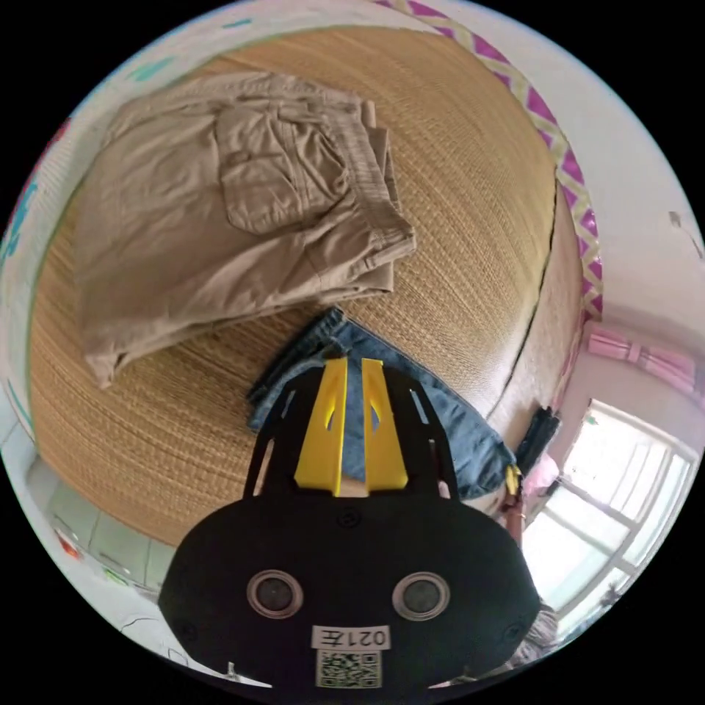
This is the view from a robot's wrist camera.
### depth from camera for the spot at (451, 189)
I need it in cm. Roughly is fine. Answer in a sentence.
The depth of the spot at (451, 189) is 25 centimetres.

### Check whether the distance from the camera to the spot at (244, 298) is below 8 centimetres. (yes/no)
no

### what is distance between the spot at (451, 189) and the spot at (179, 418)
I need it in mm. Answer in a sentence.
A straight line from the spot at (451, 189) to the spot at (179, 418) would be 511 millimetres long.

